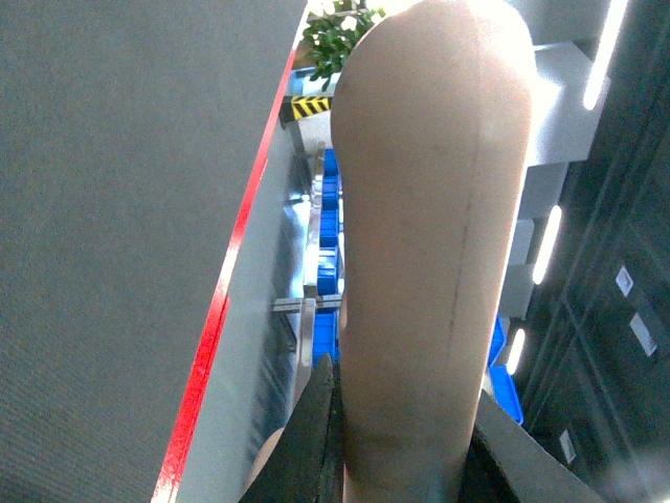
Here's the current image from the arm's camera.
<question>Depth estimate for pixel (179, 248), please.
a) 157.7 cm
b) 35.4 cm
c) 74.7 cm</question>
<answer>b</answer>
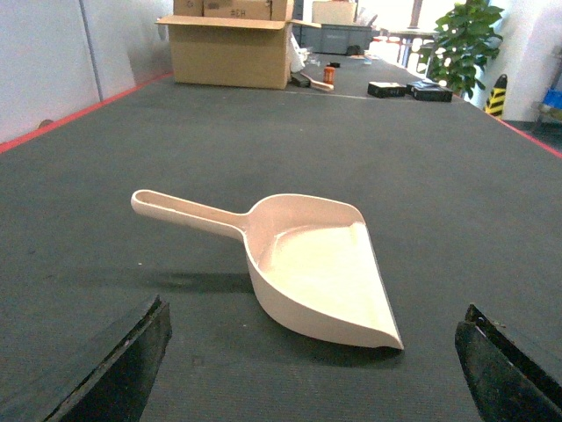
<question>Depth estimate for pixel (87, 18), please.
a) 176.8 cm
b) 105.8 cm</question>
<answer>b</answer>
